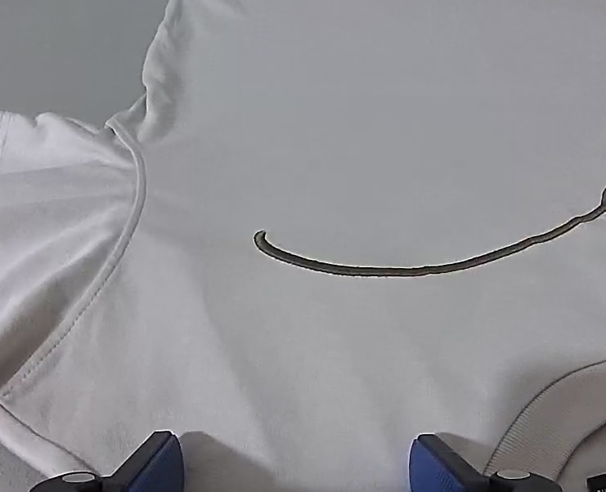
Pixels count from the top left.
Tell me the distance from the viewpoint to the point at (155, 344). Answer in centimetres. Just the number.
20.8

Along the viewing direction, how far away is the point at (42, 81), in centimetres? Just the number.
38.5

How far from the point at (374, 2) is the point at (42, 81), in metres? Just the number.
0.254

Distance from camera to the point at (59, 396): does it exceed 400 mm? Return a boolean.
false

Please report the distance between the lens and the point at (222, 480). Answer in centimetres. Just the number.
16.8

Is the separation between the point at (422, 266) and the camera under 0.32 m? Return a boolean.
true

